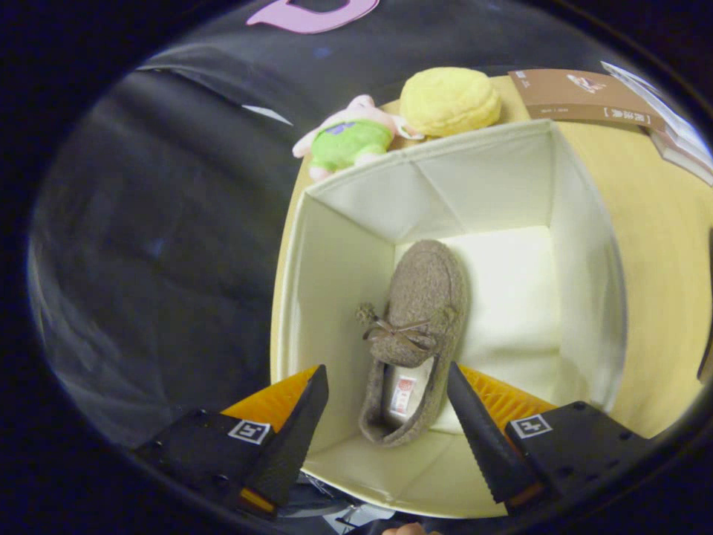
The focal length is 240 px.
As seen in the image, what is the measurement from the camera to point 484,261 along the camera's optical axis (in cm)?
24.8

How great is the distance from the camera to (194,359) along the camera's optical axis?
0.45 metres

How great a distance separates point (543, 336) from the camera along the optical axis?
0.596 ft

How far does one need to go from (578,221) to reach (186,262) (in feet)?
2.25

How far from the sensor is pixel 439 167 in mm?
147

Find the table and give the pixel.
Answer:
(659, 238)

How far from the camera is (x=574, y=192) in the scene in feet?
0.30

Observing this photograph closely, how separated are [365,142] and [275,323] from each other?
1.442 feet

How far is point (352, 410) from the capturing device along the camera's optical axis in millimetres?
225

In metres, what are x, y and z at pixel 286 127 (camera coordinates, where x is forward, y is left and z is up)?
(0.734, 0.280, 0.589)

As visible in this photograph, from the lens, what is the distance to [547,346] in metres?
0.17

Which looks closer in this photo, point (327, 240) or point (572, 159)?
point (572, 159)

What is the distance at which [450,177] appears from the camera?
157 mm

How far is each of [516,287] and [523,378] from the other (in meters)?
0.11

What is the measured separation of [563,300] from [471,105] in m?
0.30

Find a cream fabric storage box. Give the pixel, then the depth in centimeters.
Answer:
(577, 244), 10.7 centimeters

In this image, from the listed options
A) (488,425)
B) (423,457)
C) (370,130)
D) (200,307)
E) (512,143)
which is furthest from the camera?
(200,307)

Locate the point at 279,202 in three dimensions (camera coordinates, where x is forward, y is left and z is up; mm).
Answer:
(727, 249, 236)

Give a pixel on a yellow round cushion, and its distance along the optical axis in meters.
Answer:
[449,100], 0.235 meters

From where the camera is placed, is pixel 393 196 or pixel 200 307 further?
pixel 200 307
